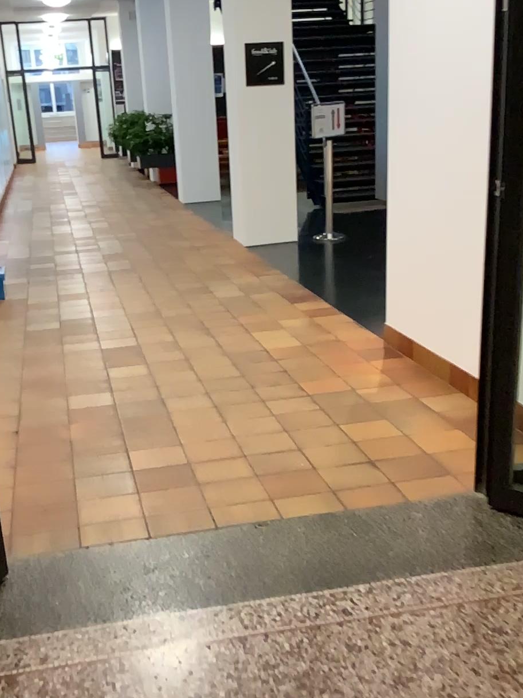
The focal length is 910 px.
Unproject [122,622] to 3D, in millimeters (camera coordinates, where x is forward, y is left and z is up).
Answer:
(2734, 425, -835)

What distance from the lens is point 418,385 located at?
4813 mm

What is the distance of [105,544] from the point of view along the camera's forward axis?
10.6 ft

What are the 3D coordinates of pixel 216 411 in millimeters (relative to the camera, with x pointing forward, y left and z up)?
(4566, 224, -315)

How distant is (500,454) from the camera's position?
3291 millimetres

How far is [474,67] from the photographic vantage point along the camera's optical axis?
4.37 m

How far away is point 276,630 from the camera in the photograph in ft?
8.74

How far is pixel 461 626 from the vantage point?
2.65m

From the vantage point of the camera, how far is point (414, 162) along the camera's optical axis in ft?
16.1

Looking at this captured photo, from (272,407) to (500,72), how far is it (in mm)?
2103

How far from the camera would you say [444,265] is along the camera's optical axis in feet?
15.8

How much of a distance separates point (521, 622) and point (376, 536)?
695 mm

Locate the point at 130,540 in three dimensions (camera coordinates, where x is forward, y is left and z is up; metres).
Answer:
(3.26, 0.47, -0.69)

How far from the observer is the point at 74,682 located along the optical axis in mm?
2440
